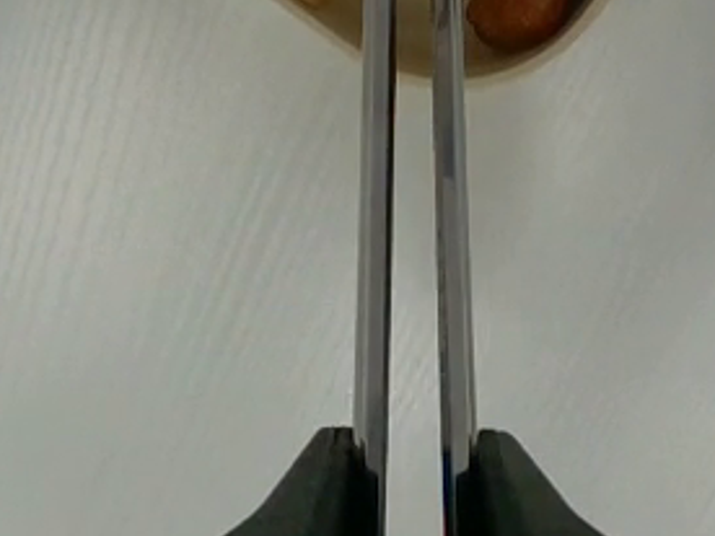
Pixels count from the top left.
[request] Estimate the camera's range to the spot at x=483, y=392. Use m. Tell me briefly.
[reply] The distance between the lens and the spot at x=483, y=392 is 0.290 meters.
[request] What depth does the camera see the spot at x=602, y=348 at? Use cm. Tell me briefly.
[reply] The estimated depth of the spot at x=602, y=348 from the camera is 28.2 centimeters.
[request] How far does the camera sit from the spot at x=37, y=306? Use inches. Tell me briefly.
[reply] The estimated depth of the spot at x=37, y=306 from the camera is 11.6 inches.
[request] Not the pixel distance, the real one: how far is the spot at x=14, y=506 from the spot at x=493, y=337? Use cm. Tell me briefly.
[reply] The spot at x=493, y=337 lies at a distance from the spot at x=14, y=506 of about 15.6 centimeters.
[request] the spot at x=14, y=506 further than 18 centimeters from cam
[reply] Yes
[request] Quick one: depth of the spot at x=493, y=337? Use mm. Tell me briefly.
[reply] The estimated depth of the spot at x=493, y=337 from the camera is 284 millimeters.
